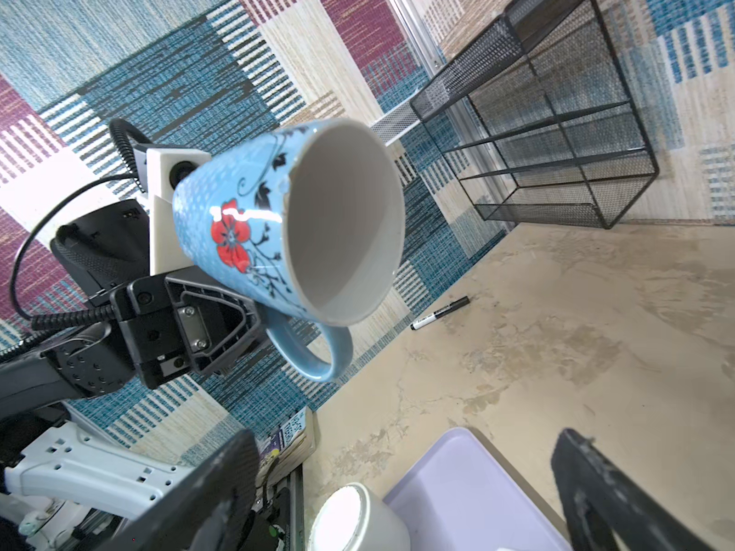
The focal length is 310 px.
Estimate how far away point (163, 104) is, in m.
0.585
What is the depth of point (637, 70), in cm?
43.0
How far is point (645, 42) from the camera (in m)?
0.403
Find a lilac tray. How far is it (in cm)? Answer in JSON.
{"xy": [459, 502], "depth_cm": 35.2}
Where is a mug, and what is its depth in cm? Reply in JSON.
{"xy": [278, 224], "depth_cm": 10.3}
